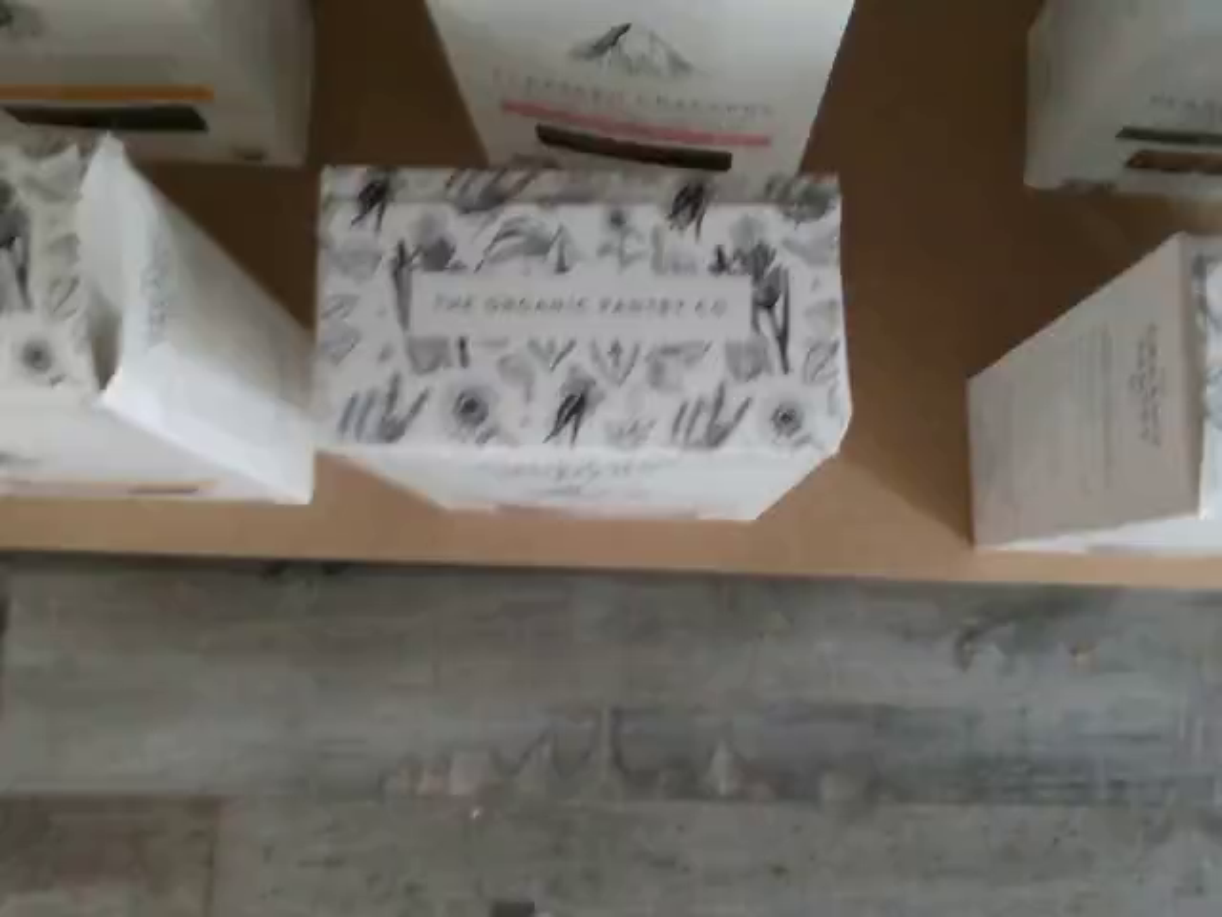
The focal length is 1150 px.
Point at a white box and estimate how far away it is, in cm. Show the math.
Pixel: (569, 342)
Edge pixels: (320, 334), (844, 350)
Apparent size = √((844 - 320)² + (350 - 334)²) = 524 px
Physical size ≈ 11.8 cm
Distance = focal length × physical size / apparent size = 1150 × 11.8 / 524 = 25.9 cm
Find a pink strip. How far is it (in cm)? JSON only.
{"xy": [617, 128], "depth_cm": 39.3}
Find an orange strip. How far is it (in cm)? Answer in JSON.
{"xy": [10, 94], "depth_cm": 39.6}
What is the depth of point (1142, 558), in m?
0.42
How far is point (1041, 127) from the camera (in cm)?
43.4
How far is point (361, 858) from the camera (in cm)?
48.8
